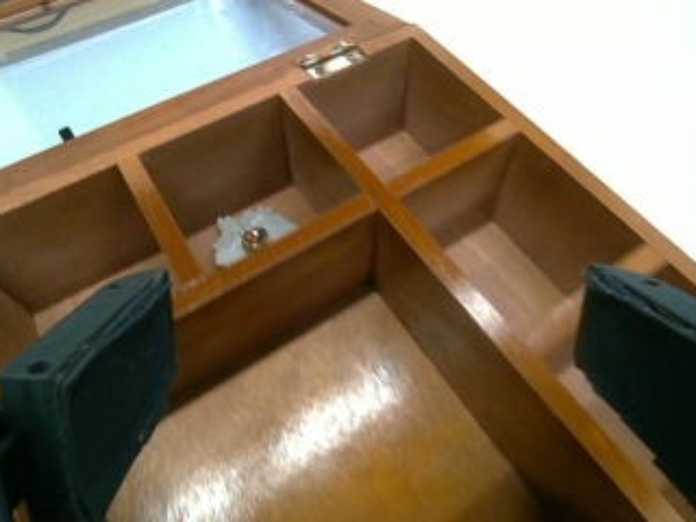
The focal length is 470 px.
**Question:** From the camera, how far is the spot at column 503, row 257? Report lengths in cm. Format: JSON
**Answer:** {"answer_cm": 20.2}

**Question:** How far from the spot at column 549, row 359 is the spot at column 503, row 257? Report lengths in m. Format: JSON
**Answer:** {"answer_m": 0.070}

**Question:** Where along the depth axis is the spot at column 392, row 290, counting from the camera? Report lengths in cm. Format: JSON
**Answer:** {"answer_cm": 17.5}

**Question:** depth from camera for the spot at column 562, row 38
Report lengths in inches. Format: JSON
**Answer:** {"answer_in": 11.4}

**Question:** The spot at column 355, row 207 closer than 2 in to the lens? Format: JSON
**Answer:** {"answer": false}

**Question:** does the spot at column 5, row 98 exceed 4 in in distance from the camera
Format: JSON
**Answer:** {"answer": true}

